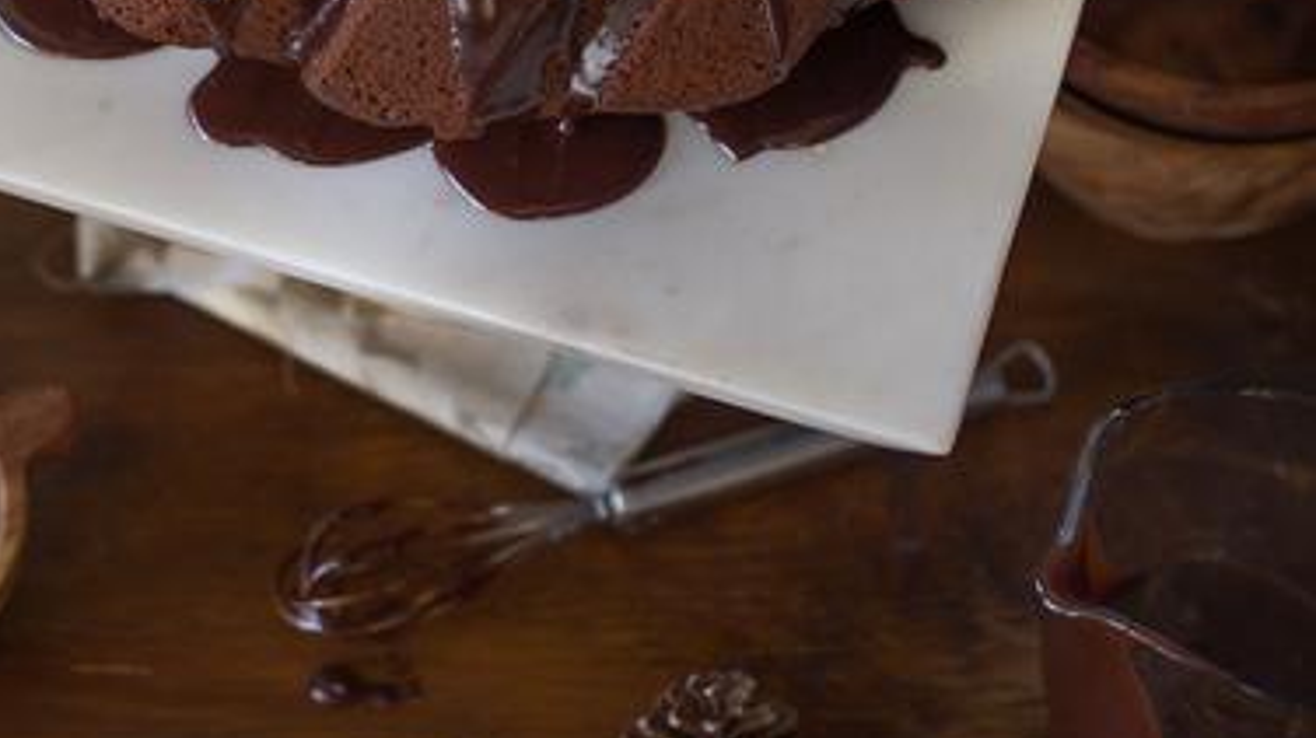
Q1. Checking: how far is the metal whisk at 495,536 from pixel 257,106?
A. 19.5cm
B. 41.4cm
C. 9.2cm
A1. A

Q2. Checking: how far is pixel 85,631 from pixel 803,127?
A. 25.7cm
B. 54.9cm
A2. A

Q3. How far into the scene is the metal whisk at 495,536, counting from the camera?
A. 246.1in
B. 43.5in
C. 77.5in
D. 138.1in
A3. B

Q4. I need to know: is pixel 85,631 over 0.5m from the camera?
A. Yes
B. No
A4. A

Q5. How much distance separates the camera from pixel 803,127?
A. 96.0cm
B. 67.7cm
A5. A

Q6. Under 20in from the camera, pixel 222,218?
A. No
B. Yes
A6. A

